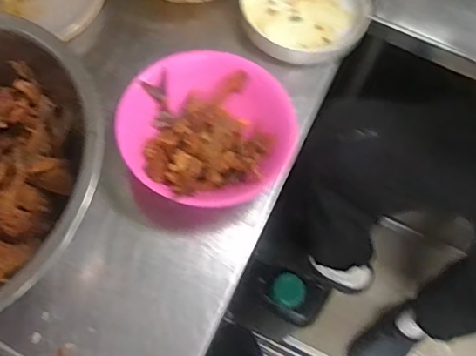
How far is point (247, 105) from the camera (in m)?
0.648
